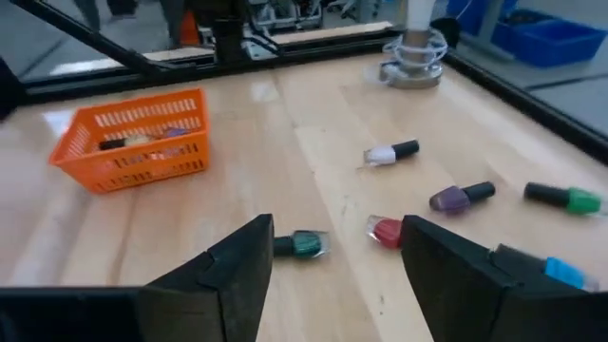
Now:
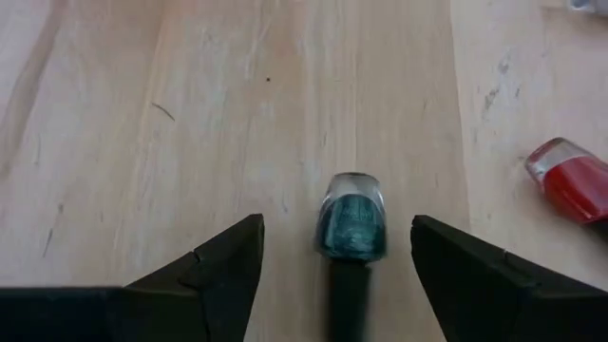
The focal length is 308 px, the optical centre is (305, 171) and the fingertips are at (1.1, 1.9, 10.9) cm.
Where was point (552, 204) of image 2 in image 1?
[384, 245]
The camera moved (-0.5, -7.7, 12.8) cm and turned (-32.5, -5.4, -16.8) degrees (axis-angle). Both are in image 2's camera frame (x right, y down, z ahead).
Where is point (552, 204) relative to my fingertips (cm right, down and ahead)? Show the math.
Match in image 1: (384, 245)
Lens distortion: small
Without the rotation = (384, 245) rotated by (32.5, 5.4, 16.8) degrees = (417, 93)
Shift in x = 417 − 552 = -135 px
Pixels from centre = 417 − 305 = 112 px
Depth = (focal length × move right − pixels from centre × move ahead) ÷ shift = (308 × (-0.5) − 112 × 12.8) ÷ (-135) = (-154 − 1433.6) ÷ (-135) = -1587.6 ÷ (-135) = 11.8 cm
Right of the camera = (x − centre x) × depth ÷ focal length = (552 − 305) × 11.8 ÷ 308 = 9.5 cm
Down from the camera = (y − centre y) × depth ÷ focal length = (204 − 171) × 11.8 ÷ 308 = 1.3 cm
Offset = (right, down, depth) − fingertips = (9.5, 1.3, 11.8) − (1.1, 1.9, 10.9) = (8.4, -0.6, 0.9) cm
Would closing now pinch that exact spot? no
